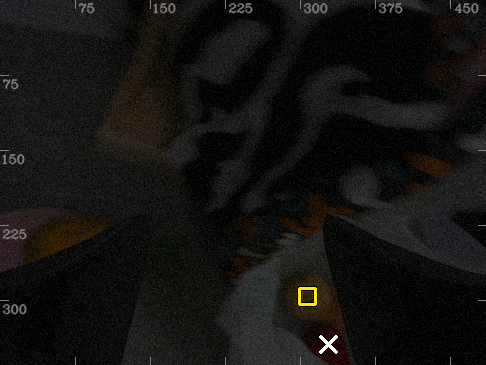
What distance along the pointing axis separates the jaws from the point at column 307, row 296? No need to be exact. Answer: Only counting the approach direction, the point at column 307, row 296 is forward of the fingertip plane by 9 cm.
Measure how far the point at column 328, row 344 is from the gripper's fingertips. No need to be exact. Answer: The Euclidean distance from the gripper fingertips to the point at column 328, row 344 is 44 cm.
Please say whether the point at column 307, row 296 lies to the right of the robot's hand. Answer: yep
